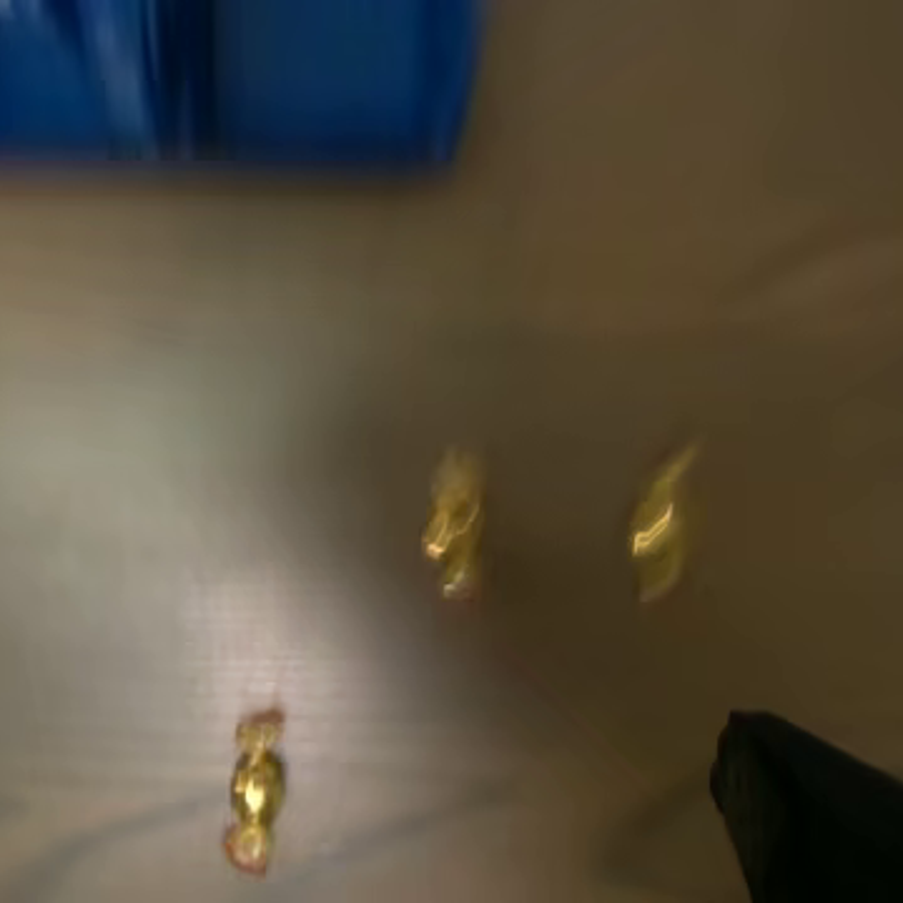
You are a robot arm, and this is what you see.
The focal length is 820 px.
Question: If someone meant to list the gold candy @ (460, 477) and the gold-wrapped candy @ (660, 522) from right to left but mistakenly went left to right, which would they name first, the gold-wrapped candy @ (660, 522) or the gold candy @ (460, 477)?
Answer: The gold candy

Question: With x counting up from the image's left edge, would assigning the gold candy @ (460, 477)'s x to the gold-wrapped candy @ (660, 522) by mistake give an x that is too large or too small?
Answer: Too small

